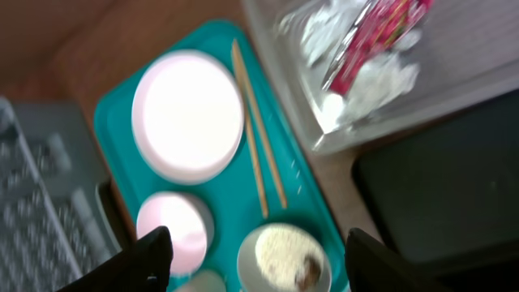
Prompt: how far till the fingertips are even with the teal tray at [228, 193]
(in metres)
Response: 0.251 m

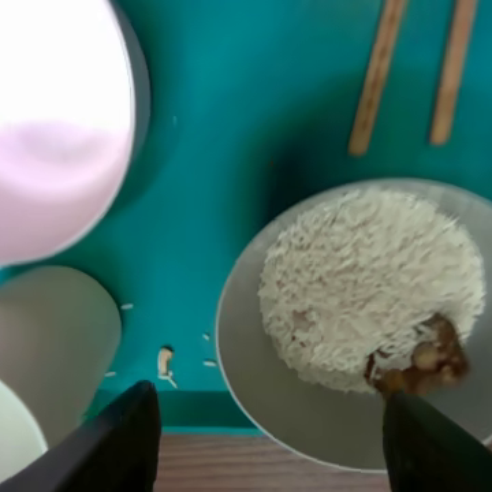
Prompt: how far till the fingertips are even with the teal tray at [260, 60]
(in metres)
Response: 0.114 m

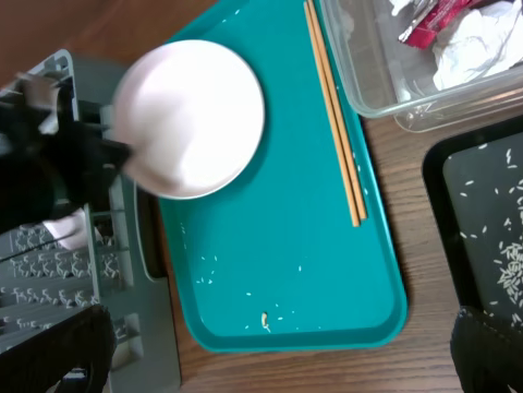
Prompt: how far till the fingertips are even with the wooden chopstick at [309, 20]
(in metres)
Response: 0.340 m

